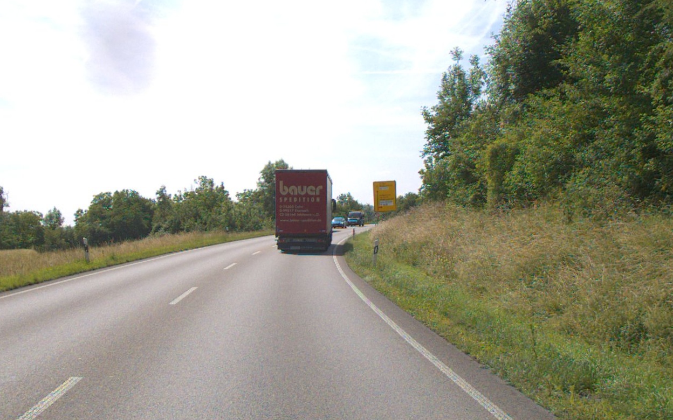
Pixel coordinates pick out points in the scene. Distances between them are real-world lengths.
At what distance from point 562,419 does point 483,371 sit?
2239mm

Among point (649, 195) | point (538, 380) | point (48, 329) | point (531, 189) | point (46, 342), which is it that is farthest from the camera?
point (531, 189)

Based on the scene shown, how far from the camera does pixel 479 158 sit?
29071 millimetres

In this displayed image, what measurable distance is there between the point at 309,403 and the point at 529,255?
36.8ft

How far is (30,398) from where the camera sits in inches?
291

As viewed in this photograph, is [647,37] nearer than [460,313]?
No

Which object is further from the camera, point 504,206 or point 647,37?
point 504,206

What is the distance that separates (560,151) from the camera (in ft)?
76.9

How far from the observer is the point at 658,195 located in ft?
58.6

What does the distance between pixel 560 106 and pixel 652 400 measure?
65.2 feet

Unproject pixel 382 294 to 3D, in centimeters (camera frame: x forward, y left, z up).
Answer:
(1907, -98, -176)

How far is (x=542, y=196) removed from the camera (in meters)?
24.7

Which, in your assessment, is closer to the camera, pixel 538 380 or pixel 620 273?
pixel 538 380

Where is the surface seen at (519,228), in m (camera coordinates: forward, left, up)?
(21.37, -4.41, -0.44)

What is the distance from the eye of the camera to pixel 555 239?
56.0ft

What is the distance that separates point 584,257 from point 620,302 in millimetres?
2136

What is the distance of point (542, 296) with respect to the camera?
15.5 meters

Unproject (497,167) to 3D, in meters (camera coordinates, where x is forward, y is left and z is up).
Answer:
(29.87, -5.42, 1.38)

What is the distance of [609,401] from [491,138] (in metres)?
27.2

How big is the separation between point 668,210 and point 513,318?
181 inches

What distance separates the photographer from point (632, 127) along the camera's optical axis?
19041mm

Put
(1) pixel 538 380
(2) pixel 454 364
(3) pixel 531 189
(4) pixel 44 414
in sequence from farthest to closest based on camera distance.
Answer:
(3) pixel 531 189, (2) pixel 454 364, (1) pixel 538 380, (4) pixel 44 414

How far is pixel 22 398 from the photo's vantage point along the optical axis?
7.37m
